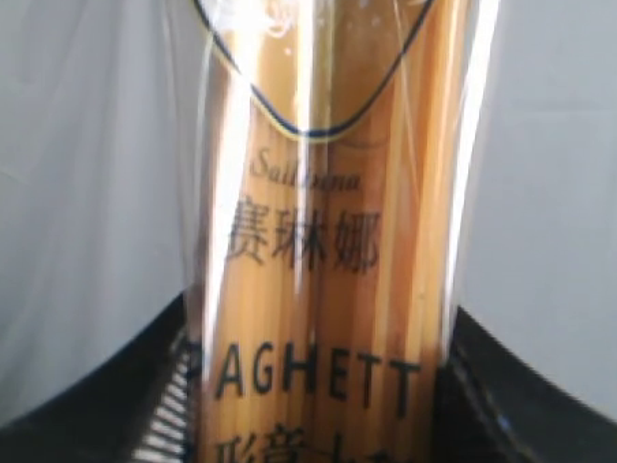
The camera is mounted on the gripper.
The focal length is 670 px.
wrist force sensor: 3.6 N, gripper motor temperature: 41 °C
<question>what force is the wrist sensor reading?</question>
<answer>3.6 N</answer>
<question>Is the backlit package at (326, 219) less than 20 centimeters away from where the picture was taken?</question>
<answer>Yes.</answer>
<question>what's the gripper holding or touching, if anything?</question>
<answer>a clear pack of spaghetti</answer>
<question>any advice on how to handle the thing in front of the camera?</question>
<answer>grip it gently around the middle and don't bend it, since the dry contents can snap easily.</answer>
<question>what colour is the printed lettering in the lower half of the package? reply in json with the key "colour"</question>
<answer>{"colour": "black"}</answer>
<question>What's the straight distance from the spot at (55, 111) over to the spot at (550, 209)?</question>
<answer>109.9 centimeters.</answer>
